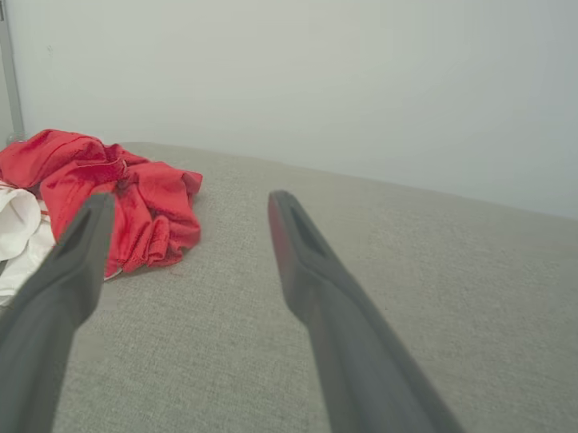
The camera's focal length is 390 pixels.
- Let me check the distance from pixel 480,417 to pixel 173,377. Measure in cm.
- Approx. 18.1 centimeters.
- distance camera pixel 149,332
Measure in cm.
- Approx. 26.0 centimeters.
- how much farther is pixel 204,228 compared to pixel 121,237
Measure in cm.
- Approx. 7.2 centimeters.
- Compare the depth of pixel 340,382 and pixel 265,264. Which is farther?
- Pixel 265,264.
- i need the depth for pixel 173,377
Measure in cm.
- Approx. 23.9 centimeters.
- Depth of pixel 480,417 from the viewer? Measure in cm.
- Approx. 26.0 centimeters.
